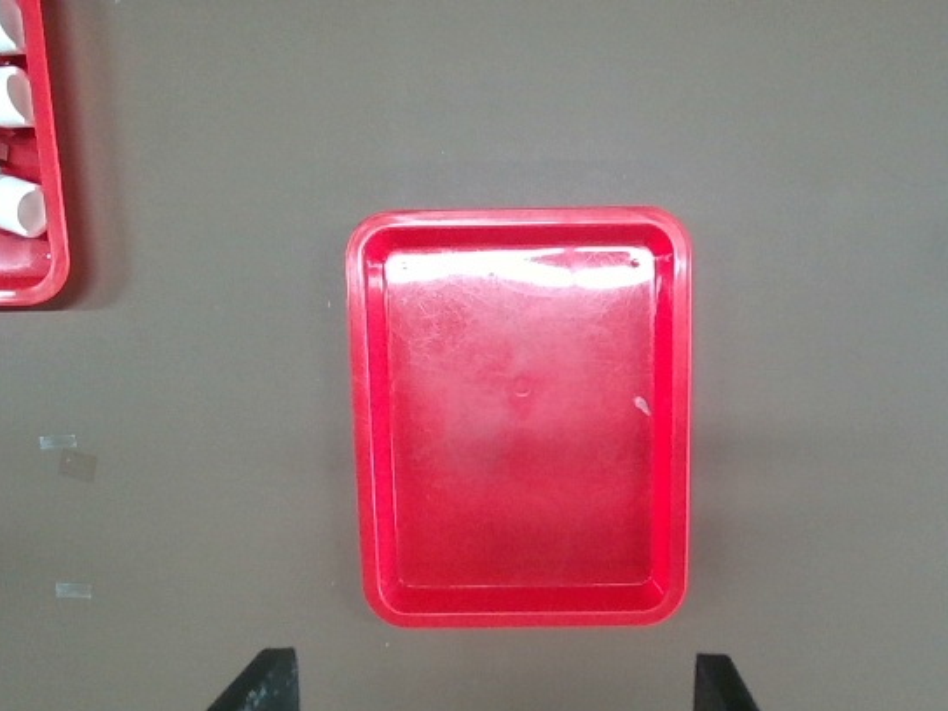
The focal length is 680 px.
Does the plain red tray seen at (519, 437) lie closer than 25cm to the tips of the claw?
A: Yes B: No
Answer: B
